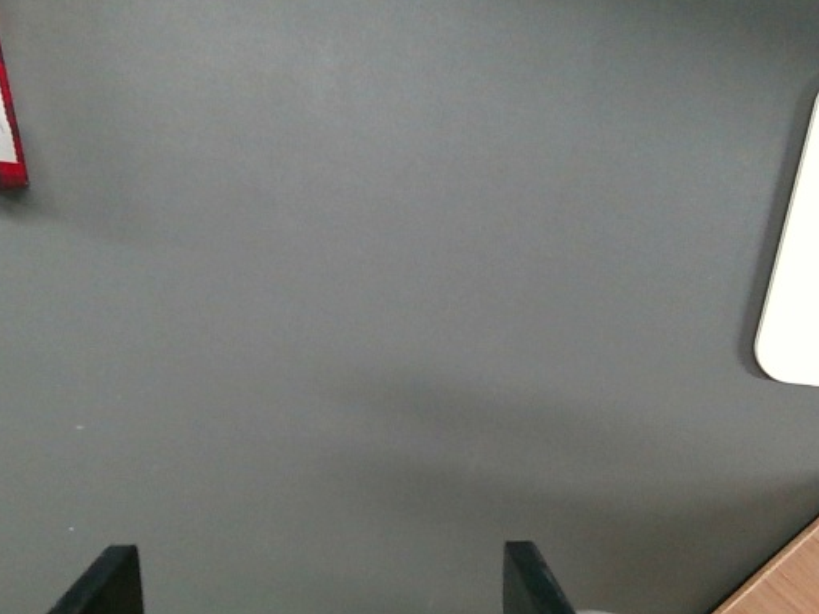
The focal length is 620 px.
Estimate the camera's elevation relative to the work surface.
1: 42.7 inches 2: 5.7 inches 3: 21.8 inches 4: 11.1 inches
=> 3
